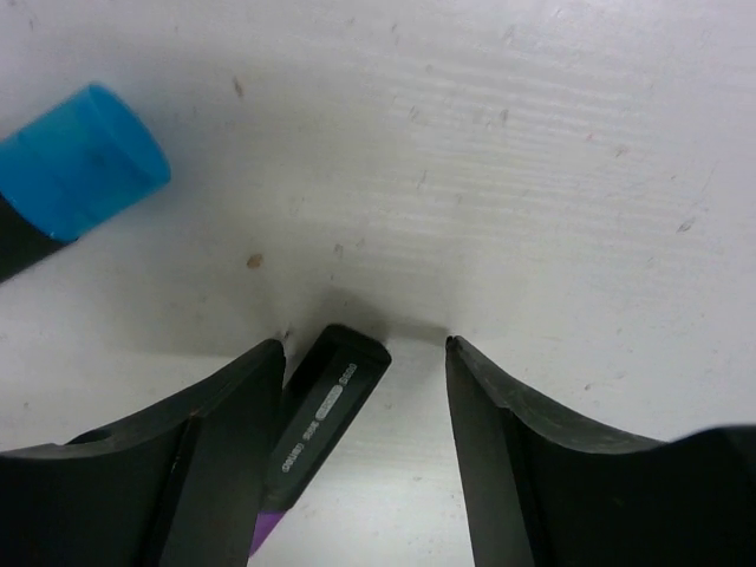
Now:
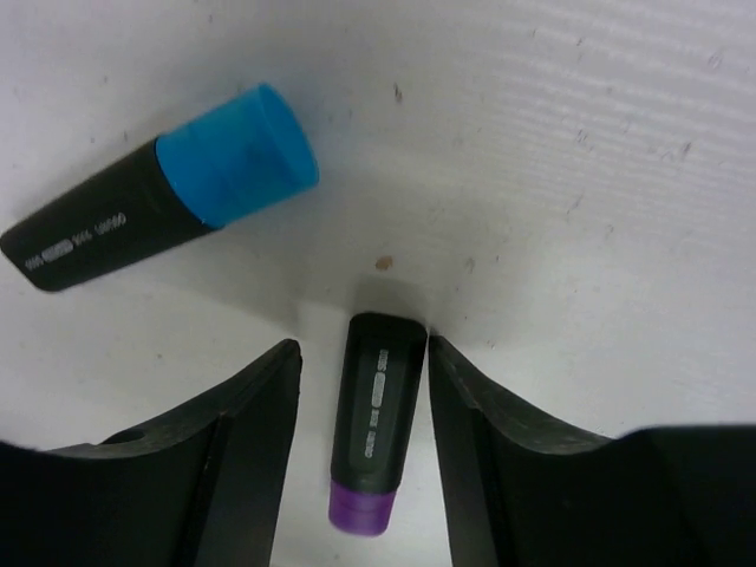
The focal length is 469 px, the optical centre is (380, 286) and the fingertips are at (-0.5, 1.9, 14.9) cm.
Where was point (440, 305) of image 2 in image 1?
[319, 295]
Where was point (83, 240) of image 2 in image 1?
out of view
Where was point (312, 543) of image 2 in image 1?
out of view
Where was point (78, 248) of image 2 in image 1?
out of view
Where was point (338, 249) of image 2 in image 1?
[206, 254]
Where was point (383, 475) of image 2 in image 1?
[289, 491]
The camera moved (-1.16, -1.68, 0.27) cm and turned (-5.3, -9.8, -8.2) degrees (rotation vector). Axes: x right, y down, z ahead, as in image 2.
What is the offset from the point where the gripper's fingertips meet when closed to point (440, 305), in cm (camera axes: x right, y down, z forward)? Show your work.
Same point in image 1: (319, 295)
Lens distortion: small
With the camera's turn undone = (319, 295) rotated by (5.3, 9.8, 8.2) degrees = (402, 249)
Parallax in y = 249 - 305 = -56 px
Pixels from centre = 249 - 286 = -37 px
Depth = (focal length * move down - pixels from centre * move ahead) / parallax = (469 * (-1.68) - (-37) * 0.27) / (-56) = (-787.92 - (-9.99)) / (-56) = -777.93 / (-56) = 13.9 cm
Right of the camera = (x - centre x) * depth / focal length = (440 - 380) * 13.9 / 469 = 1.8 cm
Down from the camera = (y - centre y) * depth / focal length = (305 - 286) * 13.9 / 469 = 0.6 cm
From the fingertips = (right, down, depth) - fingertips = (1.8, 0.6, 13.9) - (-0.5, 1.9, 14.9) = (2.3, -1.3, -1.0) cm
Between the fingers? maybe
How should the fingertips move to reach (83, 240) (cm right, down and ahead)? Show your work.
Same point in image 1: out of view, so can't triangulate
Depth by eye: about 13.1 cm
Right of the camera = (x - centre x) * depth / focal length = (83 - 380) * 13.1 / 469 = -8.3 cm
Down from the camera = (y - centre y) * depth / focal length = (240 - 286) * 13.1 / 469 = -1.3 cm
From the fingertips = (right, down, depth) - fingertips = (-8.3, -1.3, 13.1) - (-0.5, 1.9, 14.9) = (-7.8, -3.2, -1.8) cm
Between the fingers? no
